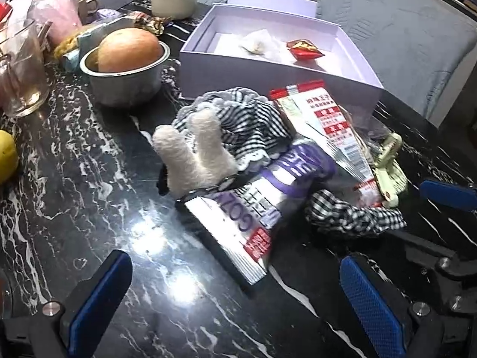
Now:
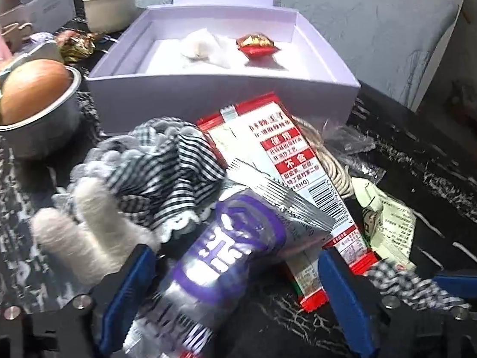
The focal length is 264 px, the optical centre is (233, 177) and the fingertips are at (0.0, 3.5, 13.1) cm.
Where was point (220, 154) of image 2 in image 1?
[285, 116]
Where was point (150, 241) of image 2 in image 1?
[234, 165]
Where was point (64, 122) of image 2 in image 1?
[153, 81]
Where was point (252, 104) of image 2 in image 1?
[308, 85]
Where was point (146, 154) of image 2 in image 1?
[240, 105]
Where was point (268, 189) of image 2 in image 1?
[320, 141]
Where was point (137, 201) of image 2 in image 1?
[230, 135]
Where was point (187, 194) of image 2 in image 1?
[261, 139]
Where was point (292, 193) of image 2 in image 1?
[335, 148]
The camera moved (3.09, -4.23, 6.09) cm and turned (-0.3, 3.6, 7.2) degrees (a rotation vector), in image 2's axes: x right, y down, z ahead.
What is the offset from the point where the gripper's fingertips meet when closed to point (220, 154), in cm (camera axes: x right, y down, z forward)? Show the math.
Match in image 1: (285, 116)
Lens distortion: small
Corrected for the turn = (285, 116) rotated by (0.3, -3.6, -7.2) degrees = (260, 110)
Shift in y = 110 - 154 = -44 px
Pixels from centre = 110 - 177 = -67 px
Depth = (focal length * move down - pixels from centre * move ahead) / shift = (264 * (-4.23) - (-67) * 6.09) / (-44) = (-1116.72 - (-408.03)) / (-44) = -708.69 / (-44) = 16.1 cm
Right of the camera = (x - centre x) * depth / focal length = (220 - 233) * 16.1 / 264 = -0.8 cm
Down from the camera = (y - centre y) * depth / focal length = (154 - 177) * 16.1 / 264 = -1.4 cm
Offset = (right, down, depth) - fingertips = (-0.8, -1.4, 16.1) - (0.0, 3.5, 13.1) = (-0.8, -4.9, 3.0) cm
Between the fingers? no
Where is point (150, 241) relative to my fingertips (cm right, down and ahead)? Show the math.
Match in image 1: (234, 165)
Lens distortion: small
Corrected for the turn = (234, 165) rotated by (0.3, -3.6, -7.2) degrees = (216, 165)
Shift in y = 165 - 241 = -76 px
Pixels from centre = 165 - 177 = -12 px
Depth = (focal length * move down - pixels from centre * move ahead) / shift = (264 * (-4.23) - (-12) * 6.09) / (-76) = (-1116.72 - (-73.08)) / (-76) = -1043.64 / (-76) = 13.7 cm
Right of the camera ~ -4.6 cm
Down from the camera ~ 3.5 cm
Offset = (right, down, depth) - fingertips = (-4.6, 3.5, 13.7) - (0.0, 3.5, 13.1) = (-4.6, 0.0, 0.6) cm
Between the fingers? maybe
